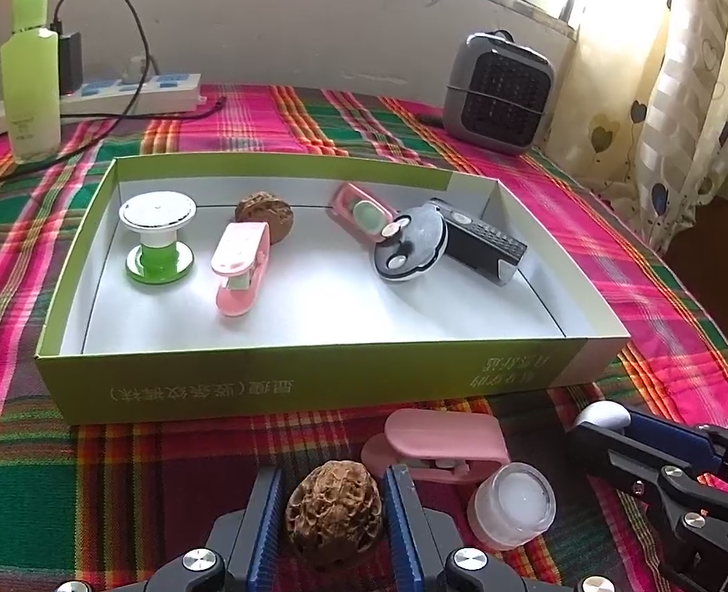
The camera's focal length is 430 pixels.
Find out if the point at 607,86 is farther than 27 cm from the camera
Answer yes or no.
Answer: Yes.
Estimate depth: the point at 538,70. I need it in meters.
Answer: Its depth is about 0.401 m.
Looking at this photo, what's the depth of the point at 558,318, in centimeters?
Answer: That's 22.6 cm.
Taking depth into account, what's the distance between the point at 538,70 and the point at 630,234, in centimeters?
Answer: Close to 20.3 cm.
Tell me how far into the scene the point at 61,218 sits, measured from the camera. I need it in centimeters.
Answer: Somewhere near 20.2 cm.
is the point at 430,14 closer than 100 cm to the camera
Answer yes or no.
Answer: Yes.
